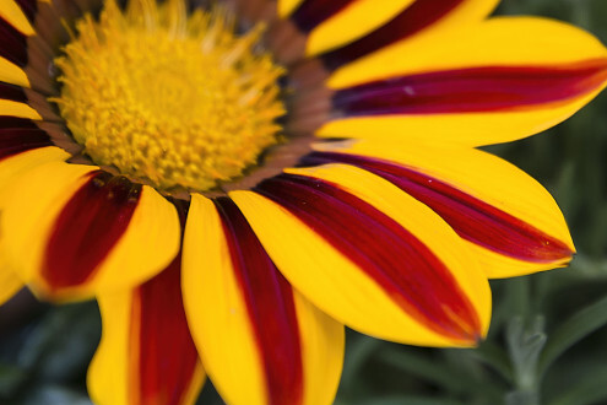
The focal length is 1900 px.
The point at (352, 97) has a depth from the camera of 0.192 meters.
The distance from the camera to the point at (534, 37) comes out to 0.177 meters.
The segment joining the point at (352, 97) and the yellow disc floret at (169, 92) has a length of 0.018 meters.
